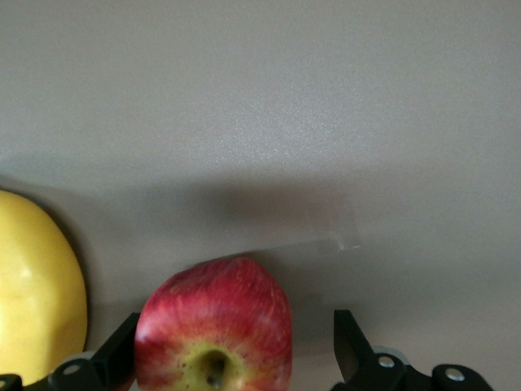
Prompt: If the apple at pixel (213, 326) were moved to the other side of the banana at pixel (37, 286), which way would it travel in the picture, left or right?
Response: Left.

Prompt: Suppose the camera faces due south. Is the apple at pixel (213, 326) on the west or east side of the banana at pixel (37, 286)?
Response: West.

